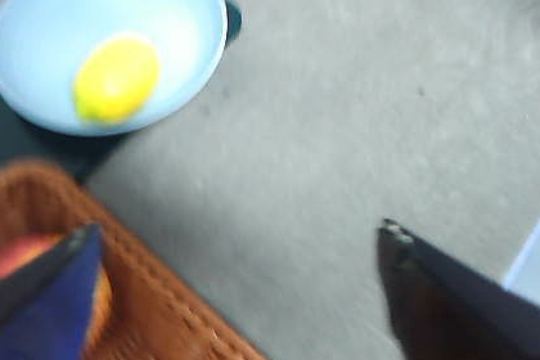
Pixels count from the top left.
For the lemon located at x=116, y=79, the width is 0.058 m.
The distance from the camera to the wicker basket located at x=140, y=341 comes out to 0.388 m.
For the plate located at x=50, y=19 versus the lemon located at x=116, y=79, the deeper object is the plate.
